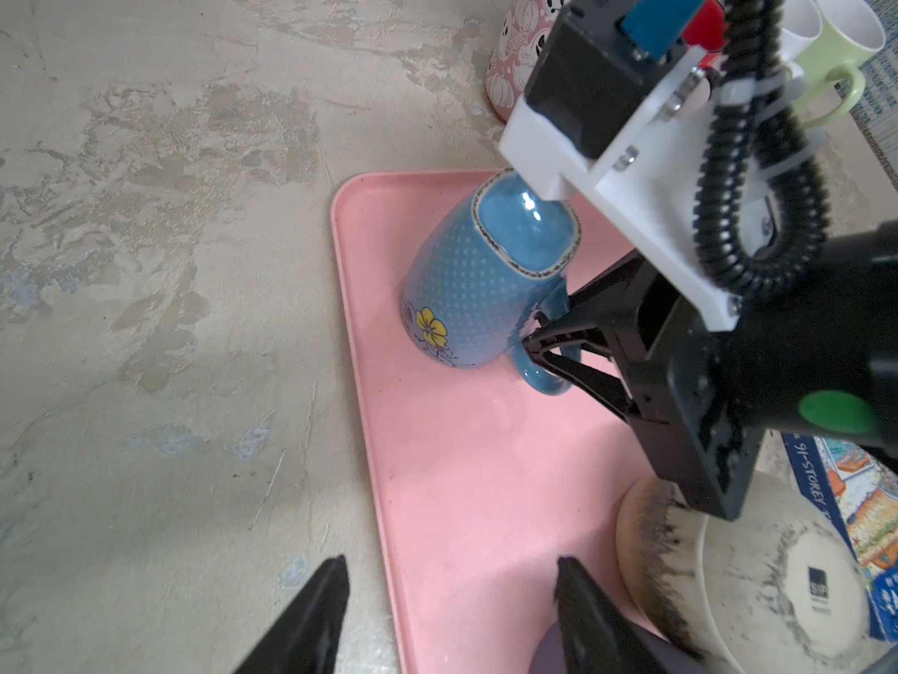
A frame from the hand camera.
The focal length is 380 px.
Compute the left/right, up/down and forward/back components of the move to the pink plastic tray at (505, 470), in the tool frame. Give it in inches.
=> right 1.4 inches / down 3.8 inches / forward 4.5 inches
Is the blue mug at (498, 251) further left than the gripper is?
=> no
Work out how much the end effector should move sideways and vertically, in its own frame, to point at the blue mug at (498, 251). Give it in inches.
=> right 0.9 inches / up 1.6 inches
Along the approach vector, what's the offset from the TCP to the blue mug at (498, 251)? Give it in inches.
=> 3.9 inches
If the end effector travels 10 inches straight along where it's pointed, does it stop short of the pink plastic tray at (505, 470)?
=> no
